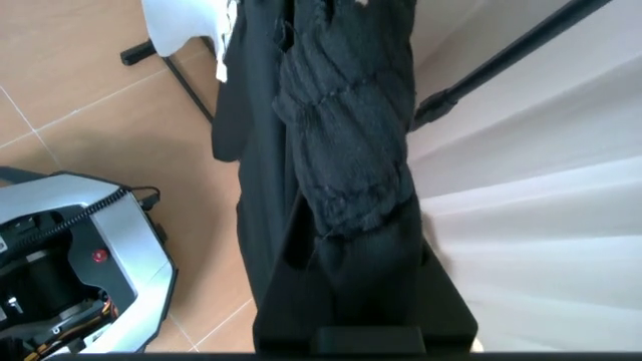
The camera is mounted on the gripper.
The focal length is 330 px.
Tell me the distance from the camera to the spot at pixel 534,152. Report lengths in cm. Just the number.
63.1
Tell me the distance from the camera to the spot at pixel 591,128. Report lengths in cm. Just the number.
52.4
Tell me the distance from the camera to the spot at pixel 233,299. Report lengths in cm. Just the number.
107.7
Tell me the distance from the camera to the spot at pixel 20,97. Report lengths in cm. Just the number.
94.8
Tell me the distance from the camera to the spot at pixel 43,308. Report lengths in cm. Just the number.
70.6
Tell me the distance from the camera to the spot at pixel 119,220. Report lengths in cm. Just the number.
76.5
